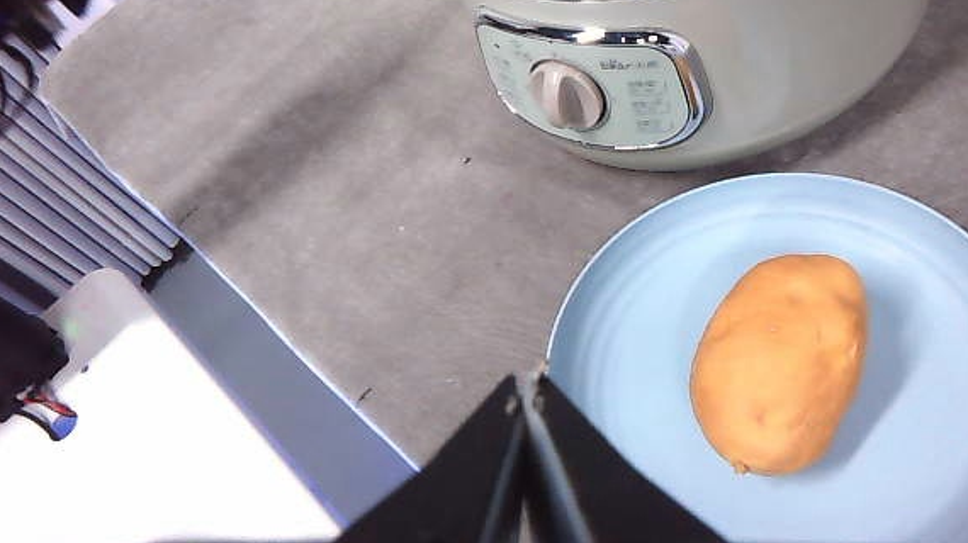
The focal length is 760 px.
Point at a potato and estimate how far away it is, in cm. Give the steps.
Position in the image: (778, 360)
Endpoints: (743, 470), (815, 255)
Apparent size = sqrt((815 - 743)^2 + (470 - 255)^2) = 227 px
True size: about 9.1 cm
Distance = focal length * true size / apparent size = 760 * 9.1 / 227 = 30.5 cm
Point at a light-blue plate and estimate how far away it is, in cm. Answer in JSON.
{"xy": [933, 465], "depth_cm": 30.3}
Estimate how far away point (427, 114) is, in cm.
51.6
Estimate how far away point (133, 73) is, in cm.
66.2
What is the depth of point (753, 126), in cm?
36.7
